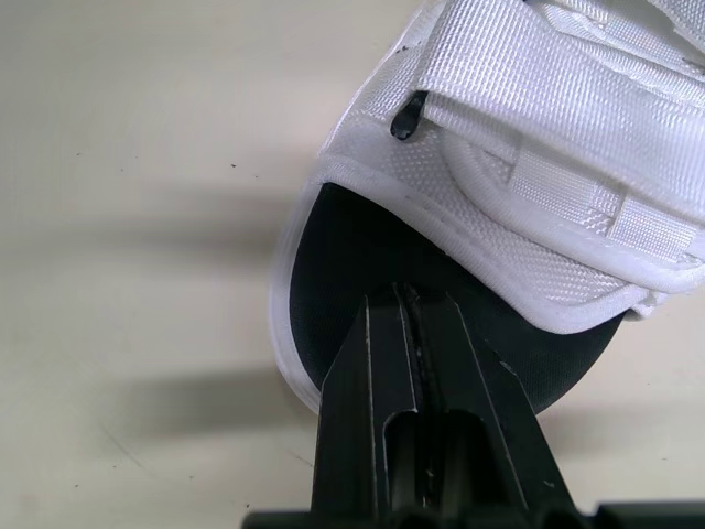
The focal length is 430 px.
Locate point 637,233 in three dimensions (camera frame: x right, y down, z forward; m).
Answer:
(0.064, -0.007, 0.096)

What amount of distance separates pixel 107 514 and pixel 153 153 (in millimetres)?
87

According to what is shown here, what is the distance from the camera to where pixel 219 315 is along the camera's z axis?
110mm

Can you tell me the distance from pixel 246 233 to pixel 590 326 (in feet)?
0.292

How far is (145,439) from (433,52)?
0.105 meters

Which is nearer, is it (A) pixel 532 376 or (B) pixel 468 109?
(B) pixel 468 109

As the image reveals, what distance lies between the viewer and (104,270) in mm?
104

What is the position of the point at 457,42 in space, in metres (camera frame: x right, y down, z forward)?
(0.020, -0.043, 0.083)

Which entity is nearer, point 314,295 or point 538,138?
point 538,138

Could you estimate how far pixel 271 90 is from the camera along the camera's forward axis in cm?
12.7

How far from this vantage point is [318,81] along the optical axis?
13.2cm

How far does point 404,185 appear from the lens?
93 mm

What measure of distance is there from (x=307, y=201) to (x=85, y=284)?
0.057m

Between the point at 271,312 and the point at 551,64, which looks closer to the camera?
the point at 551,64

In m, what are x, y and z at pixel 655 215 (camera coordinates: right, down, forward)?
(0.067, -0.011, 0.095)

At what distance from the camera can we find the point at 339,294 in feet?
0.347

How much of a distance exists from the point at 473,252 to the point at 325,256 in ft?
0.115

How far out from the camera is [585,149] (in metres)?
0.087

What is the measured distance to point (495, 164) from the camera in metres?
0.089

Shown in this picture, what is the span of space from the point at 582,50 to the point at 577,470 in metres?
0.116

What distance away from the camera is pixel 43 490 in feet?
0.299
